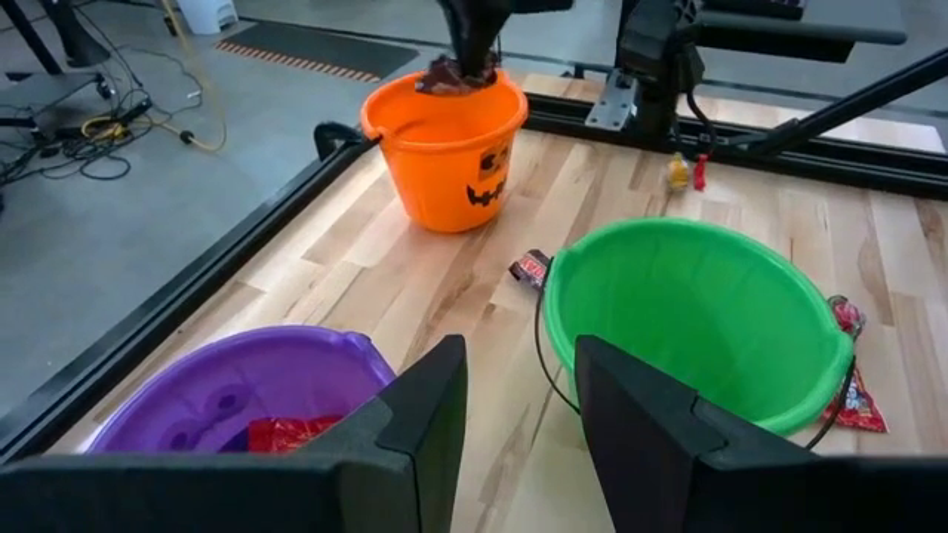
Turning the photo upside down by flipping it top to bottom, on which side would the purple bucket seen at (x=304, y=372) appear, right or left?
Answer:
left
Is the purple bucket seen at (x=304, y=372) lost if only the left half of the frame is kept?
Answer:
no
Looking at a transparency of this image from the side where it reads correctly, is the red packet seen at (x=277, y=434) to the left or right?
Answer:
left
